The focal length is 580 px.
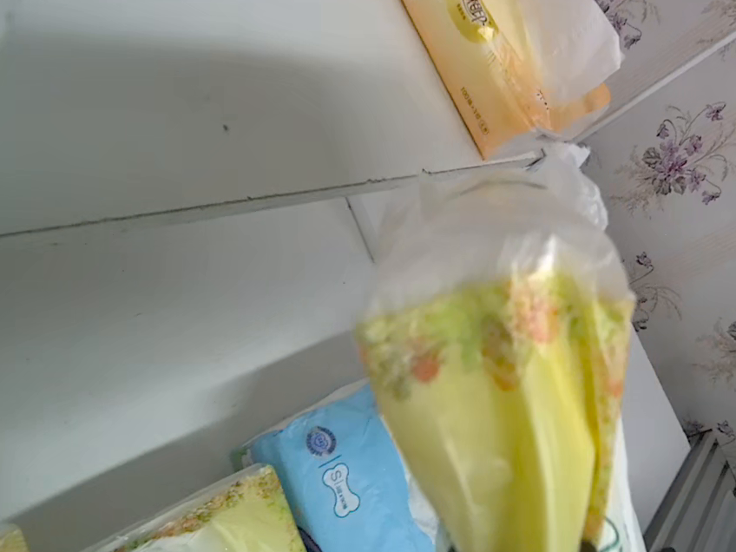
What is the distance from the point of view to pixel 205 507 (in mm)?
286

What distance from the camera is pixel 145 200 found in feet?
0.618

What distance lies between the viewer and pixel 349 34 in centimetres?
27.0

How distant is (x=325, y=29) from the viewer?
0.856ft

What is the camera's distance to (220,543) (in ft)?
0.917

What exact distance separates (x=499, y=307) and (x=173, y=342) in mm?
306

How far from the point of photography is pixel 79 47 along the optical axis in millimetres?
194

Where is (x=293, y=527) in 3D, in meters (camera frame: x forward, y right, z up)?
(0.301, -0.029, -0.109)

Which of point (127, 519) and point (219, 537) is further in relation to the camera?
point (127, 519)

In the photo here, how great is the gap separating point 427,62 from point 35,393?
0.227 m

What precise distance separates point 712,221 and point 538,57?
484 mm

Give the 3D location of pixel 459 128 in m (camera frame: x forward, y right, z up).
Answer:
(0.295, 0.048, 0.071)

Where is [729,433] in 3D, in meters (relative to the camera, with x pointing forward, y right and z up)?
(0.680, 0.468, -0.197)

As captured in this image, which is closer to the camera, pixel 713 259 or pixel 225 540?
pixel 225 540

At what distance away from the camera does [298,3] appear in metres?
0.257

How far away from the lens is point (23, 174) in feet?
0.568

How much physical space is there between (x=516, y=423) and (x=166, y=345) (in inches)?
11.98

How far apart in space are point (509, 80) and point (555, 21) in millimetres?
49

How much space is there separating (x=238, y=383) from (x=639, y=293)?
0.567 m

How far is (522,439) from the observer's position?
7.1 cm

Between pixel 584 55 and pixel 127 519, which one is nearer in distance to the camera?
pixel 584 55

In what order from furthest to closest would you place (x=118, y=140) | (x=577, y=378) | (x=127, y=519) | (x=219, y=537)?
1. (x=127, y=519)
2. (x=219, y=537)
3. (x=118, y=140)
4. (x=577, y=378)

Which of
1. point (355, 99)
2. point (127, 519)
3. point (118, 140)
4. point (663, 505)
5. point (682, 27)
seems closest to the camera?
point (118, 140)
